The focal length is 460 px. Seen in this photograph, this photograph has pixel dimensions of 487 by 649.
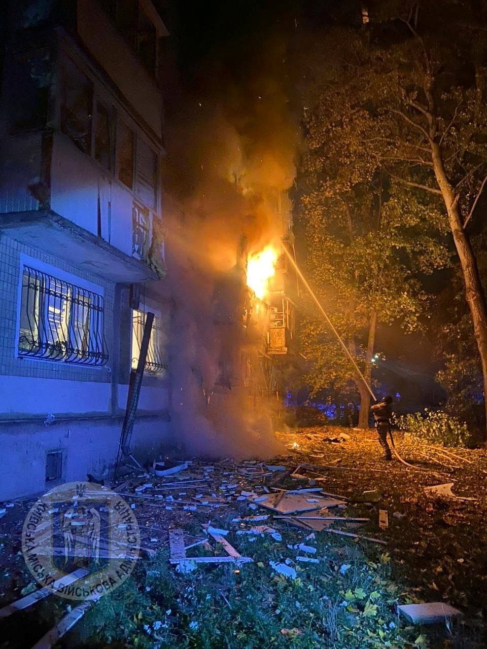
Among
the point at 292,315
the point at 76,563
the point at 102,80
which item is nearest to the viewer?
the point at 76,563

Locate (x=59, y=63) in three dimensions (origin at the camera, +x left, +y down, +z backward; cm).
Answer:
(269, -382, -677)

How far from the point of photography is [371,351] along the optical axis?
75.4 feet

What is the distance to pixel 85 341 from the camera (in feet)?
27.1

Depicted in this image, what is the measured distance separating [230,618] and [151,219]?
7.76 m

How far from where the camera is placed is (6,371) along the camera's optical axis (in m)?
6.34

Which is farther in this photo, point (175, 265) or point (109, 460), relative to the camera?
point (175, 265)

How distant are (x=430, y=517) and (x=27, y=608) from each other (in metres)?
5.00

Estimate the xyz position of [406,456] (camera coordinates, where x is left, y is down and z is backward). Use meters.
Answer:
(-4.11, 3.32, -11.69)

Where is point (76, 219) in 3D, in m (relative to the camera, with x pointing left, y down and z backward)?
(2.45, -1.54, -6.79)

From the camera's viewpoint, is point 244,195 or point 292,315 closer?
point 244,195

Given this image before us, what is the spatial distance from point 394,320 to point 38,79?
69.9 feet

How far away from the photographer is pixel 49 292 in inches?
287

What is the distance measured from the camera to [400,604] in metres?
3.65

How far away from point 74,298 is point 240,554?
17.5 feet

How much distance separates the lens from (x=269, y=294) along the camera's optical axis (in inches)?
861

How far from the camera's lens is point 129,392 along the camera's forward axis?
889 centimetres

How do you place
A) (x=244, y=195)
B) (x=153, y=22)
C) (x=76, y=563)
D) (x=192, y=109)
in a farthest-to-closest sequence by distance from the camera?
(x=244, y=195) > (x=192, y=109) > (x=153, y=22) > (x=76, y=563)

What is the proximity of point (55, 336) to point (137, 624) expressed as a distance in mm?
5186

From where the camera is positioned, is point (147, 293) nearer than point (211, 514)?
No

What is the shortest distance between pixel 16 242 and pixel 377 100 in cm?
1152

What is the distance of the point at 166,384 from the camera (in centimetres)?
1113

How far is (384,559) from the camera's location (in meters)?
4.54
